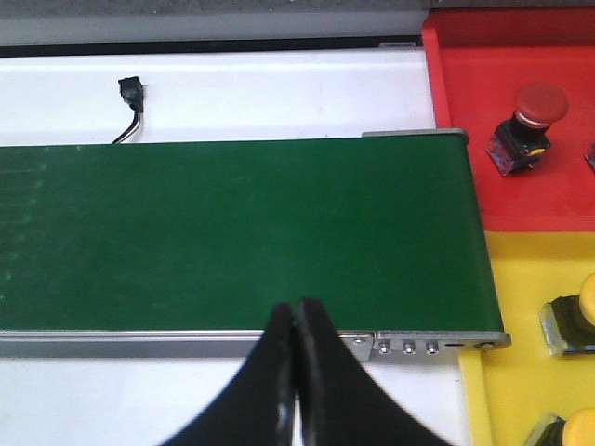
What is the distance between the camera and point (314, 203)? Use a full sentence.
From the lens, point (314, 203) is about 324 millimetres away.
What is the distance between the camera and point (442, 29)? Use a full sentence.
Point (442, 29) is at a depth of 458 millimetres.
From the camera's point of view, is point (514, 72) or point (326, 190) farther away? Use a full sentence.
Of point (326, 190) and point (514, 72), the more remote from the camera is point (514, 72).
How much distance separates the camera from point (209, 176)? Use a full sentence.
The photo places point (209, 176) at a depth of 341 millimetres.
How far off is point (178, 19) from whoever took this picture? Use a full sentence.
The distance from the camera to point (178, 19) is 470 millimetres.
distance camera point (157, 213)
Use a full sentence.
The camera sees point (157, 213) at a depth of 329 millimetres.
